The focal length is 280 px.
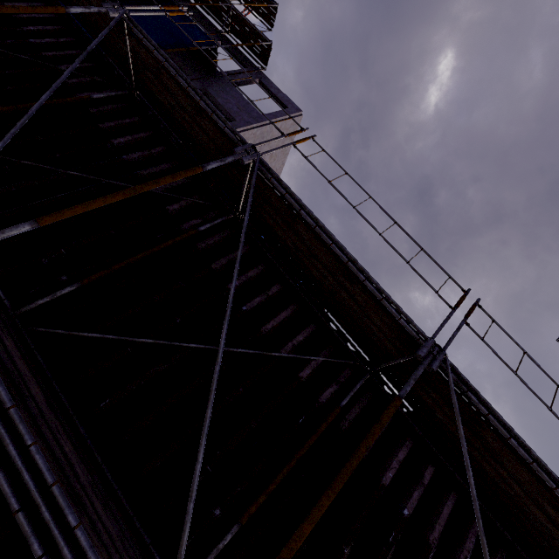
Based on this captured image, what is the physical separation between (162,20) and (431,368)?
19.6m

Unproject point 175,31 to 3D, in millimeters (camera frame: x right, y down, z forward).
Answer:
(-5310, -12641, 14219)

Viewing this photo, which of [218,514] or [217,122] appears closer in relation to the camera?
[218,514]

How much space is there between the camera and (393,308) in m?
3.86

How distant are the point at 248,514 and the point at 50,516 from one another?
2351mm

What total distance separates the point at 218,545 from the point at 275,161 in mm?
19880

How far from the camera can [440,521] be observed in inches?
169

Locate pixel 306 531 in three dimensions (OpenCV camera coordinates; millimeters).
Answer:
(231, 2187, 2426)

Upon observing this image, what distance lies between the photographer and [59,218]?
3.09 metres

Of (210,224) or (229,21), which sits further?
(229,21)

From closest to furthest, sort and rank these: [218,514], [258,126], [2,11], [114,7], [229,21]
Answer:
[218,514] < [2,11] < [114,7] < [258,126] < [229,21]

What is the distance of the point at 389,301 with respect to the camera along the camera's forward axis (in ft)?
12.9

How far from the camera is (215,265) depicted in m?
5.18

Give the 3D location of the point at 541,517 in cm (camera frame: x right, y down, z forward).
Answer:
(369, 335, 394)

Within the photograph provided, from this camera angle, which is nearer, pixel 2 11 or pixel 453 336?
pixel 453 336

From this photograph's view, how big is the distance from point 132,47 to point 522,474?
9.93m

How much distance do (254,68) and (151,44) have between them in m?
15.8

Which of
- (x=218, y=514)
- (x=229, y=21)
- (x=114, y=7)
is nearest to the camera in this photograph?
(x=218, y=514)

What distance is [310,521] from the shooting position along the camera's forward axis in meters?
2.47

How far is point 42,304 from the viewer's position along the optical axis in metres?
4.01

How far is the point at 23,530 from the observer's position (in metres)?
1.98

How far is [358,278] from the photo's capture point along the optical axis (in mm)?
4246

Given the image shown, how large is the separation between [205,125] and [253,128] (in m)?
11.7
